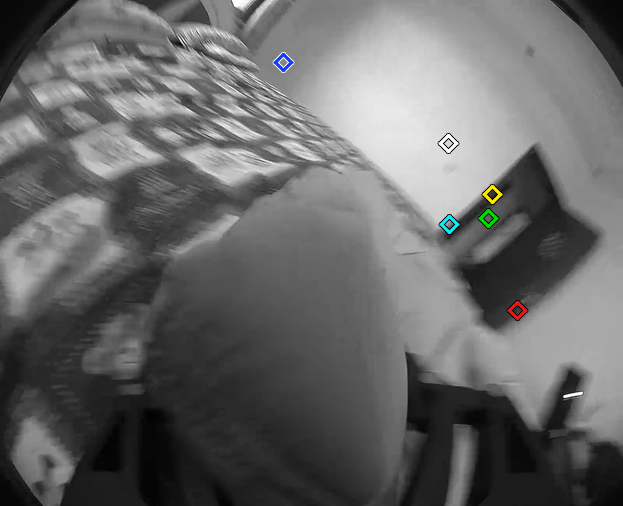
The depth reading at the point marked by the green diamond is 10.3 feet.
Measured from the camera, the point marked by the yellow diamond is 5.8 feet away.
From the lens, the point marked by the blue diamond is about 5.1 feet away.
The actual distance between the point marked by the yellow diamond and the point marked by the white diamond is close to 2.2 feet.
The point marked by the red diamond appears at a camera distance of 5.2 feet.
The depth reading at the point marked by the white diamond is 5.5 feet.
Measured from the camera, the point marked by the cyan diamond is 6.8 feet away.
